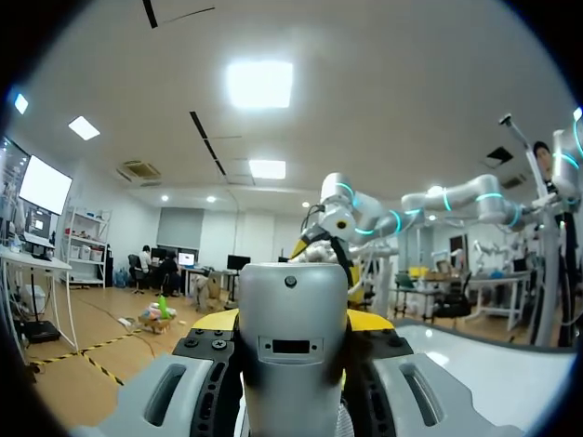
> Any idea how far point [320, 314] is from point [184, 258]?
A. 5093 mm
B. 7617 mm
A.
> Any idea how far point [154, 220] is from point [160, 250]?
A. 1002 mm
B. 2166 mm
A.
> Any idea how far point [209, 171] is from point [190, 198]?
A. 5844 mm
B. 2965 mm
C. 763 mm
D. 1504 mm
D.
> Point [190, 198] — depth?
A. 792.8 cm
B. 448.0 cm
B.
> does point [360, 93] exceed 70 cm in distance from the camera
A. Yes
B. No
A.
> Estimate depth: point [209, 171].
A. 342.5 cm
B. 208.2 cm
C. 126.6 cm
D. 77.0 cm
A.
